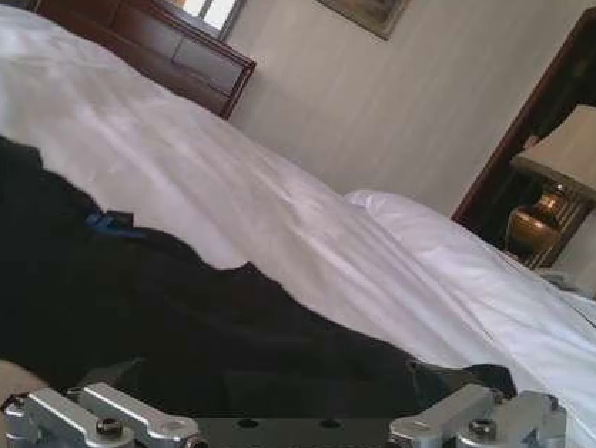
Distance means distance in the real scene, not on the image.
Operator: What's the spatial distance between pixel 150,76 and pixel 110,17? Round it.
Robot: 0.4 m
Operator: How far is pixel 293,290 from pixel 388,221? Round it.
Robot: 0.9 m
Operator: Is pixel 476,321 in front of pixel 150,76, as seen from the camera? Reply YES or NO.
Robot: YES
Operator: How far away does pixel 237,83 sit from the point where this was shot? Round it.
Robot: 3.0 m
Operator: Which of these is closer to the viewer: pixel 388,221 or pixel 110,17?
Robot: pixel 388,221
Operator: Less than 0.2 m between the lens and pixel 66,233? Reply YES or NO.
Robot: NO
